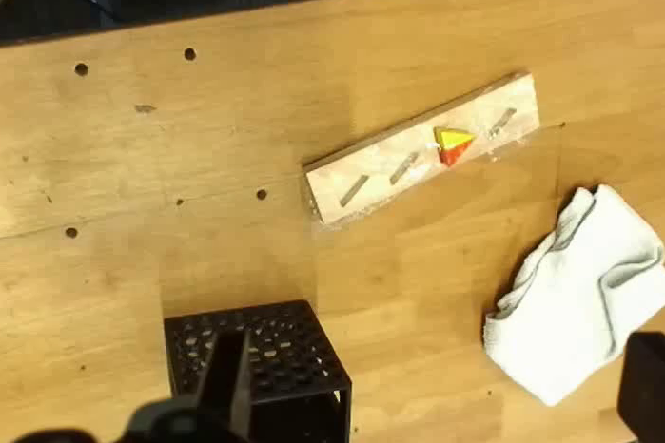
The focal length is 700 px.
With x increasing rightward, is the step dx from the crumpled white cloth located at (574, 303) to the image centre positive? no
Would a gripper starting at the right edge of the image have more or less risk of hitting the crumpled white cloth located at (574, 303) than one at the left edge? more
